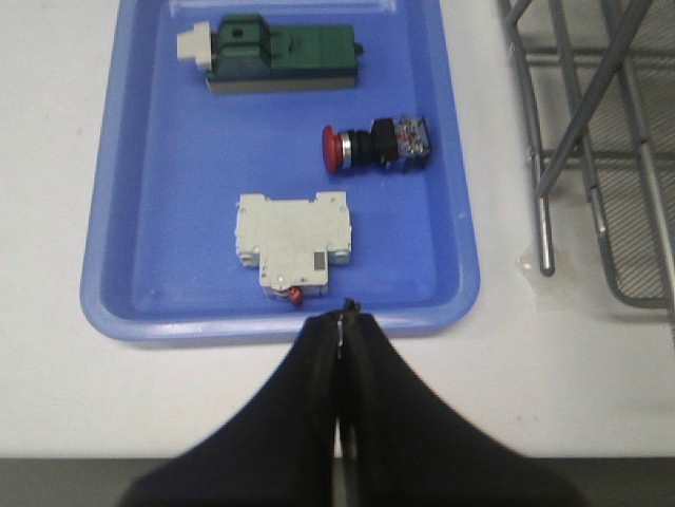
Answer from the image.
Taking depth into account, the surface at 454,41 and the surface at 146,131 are 11 in apart.
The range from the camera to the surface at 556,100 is 17 in.
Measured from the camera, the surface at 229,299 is 14 in away.
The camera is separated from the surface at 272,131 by 16 in.
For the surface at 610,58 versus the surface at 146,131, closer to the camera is the surface at 610,58.
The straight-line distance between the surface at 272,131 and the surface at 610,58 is 10 in.
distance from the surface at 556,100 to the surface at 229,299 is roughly 12 in
